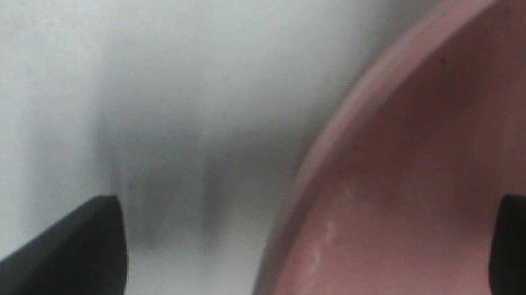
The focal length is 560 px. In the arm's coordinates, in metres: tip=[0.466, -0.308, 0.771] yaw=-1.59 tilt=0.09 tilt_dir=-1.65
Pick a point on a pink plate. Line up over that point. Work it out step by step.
Pink plate: pixel (418, 215)
Going straight down, the gripper lands at: (305, 226)
Offset right in the picture ≈ 0.025 m
Offset up in the picture ≈ 0.001 m
Picture right, in the arm's axes = (cos(yaw), sin(yaw)) = (cos(-1.59), sin(-1.59)) = (-0.019, -1.000)
Picture up, in the arm's axes = (-sin(yaw), cos(yaw)) = (1.000, -0.019)
Move = offset right × picture right + offset up × picture up = 0.025 × (-0.019, -1.000) + 0.001 × (1.000, -0.019) = (0.001, -0.025) m
New position = tip + move = (0.466, -0.308) + (0.001, -0.025) = (0.467, -0.333) m
Distance to move = √(0.001² + (-0.025)²) = 0.025 m
Lined up before the move (within 0.02 m)? 0.025 ≥ 0.02, so no
